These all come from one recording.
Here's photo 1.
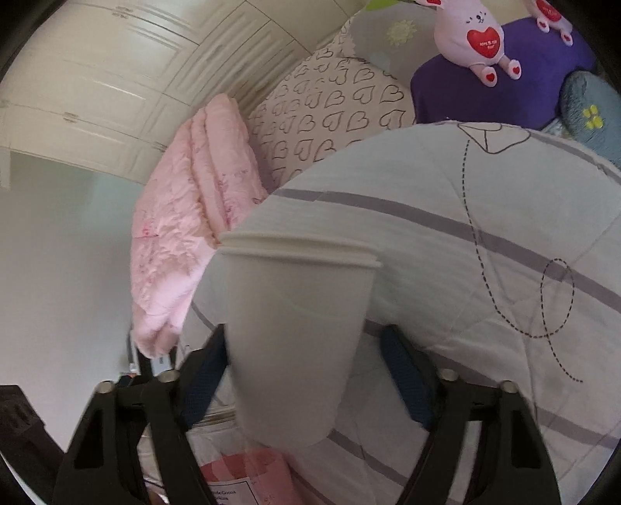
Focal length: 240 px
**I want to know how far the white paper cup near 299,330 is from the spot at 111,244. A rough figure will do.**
approx. 2.96 m

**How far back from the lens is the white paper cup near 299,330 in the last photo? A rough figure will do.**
approx. 0.08 m

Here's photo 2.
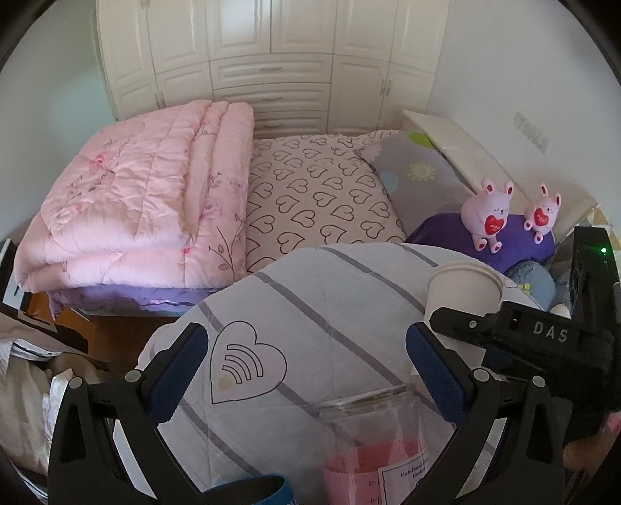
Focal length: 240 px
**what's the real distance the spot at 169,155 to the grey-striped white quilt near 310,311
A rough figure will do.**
approx. 0.72 m

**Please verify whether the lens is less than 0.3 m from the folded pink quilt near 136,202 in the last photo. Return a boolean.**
false

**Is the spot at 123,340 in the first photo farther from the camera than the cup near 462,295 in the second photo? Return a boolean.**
true

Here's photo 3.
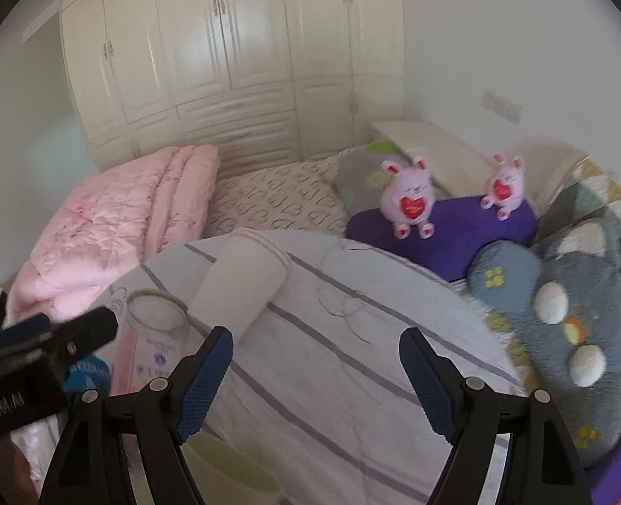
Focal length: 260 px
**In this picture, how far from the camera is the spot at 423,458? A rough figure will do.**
approx. 0.14 m

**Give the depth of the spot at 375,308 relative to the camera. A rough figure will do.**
approx. 0.24 m

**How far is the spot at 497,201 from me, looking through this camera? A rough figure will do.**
approx. 0.54 m

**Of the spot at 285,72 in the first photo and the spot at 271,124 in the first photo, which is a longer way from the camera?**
the spot at 285,72 in the first photo

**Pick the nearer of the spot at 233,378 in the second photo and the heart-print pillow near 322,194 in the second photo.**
the spot at 233,378 in the second photo

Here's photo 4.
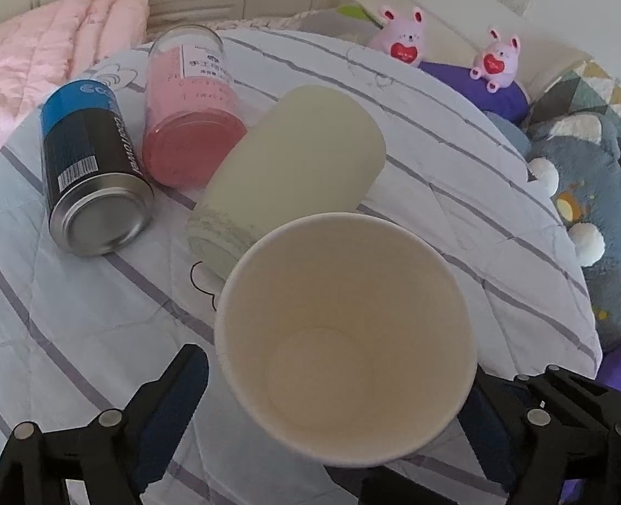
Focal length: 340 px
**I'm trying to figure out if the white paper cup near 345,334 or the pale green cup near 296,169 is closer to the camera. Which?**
the white paper cup

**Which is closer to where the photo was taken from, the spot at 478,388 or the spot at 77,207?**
the spot at 478,388

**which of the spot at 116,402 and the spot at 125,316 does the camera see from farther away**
the spot at 125,316

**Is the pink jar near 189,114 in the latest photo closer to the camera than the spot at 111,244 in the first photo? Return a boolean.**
true

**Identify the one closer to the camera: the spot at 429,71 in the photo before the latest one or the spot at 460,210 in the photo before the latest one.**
the spot at 460,210 in the photo before the latest one

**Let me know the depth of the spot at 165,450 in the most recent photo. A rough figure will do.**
approx. 0.08 m

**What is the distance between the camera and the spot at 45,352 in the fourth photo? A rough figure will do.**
approx. 0.14 m

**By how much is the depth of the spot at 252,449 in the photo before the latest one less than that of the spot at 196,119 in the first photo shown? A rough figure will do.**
0.79 m

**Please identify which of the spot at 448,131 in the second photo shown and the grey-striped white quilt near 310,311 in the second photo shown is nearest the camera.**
the grey-striped white quilt near 310,311 in the second photo shown

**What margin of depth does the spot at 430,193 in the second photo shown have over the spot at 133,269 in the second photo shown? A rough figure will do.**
approx. 0.25 m

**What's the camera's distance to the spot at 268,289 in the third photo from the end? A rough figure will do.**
approx. 0.20 m

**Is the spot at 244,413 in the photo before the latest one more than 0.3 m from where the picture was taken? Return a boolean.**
false

